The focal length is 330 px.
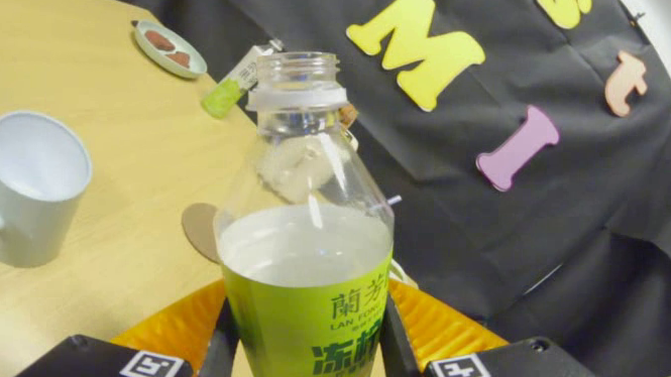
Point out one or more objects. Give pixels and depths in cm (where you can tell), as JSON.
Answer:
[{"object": "white mug", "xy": [24, 195]}, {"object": "small plate", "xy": [169, 48]}, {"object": "small green-bottomed tube", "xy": [233, 90], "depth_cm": 58.8}, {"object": "round brown coaster", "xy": [202, 229], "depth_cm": 36.2}]

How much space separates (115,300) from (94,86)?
14.51 inches

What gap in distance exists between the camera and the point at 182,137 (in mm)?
488

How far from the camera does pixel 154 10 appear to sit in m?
0.737

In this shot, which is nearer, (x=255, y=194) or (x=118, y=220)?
(x=255, y=194)

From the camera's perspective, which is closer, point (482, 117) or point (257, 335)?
point (257, 335)

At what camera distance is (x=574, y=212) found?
0.837 meters

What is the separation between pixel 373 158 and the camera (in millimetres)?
897

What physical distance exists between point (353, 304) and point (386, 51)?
859 mm

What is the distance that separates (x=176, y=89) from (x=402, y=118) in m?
0.587

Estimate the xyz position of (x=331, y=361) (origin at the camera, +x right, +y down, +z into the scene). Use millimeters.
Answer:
(0, 77, 107)

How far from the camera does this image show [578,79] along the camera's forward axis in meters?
0.762

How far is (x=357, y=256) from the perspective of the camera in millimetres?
98

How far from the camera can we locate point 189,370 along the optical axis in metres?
0.073

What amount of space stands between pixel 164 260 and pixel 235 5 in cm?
81.1

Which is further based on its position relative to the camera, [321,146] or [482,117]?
[482,117]

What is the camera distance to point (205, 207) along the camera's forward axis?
1.312ft

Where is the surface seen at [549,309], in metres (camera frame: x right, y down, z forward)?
(0.625, 0.431, 0.726)
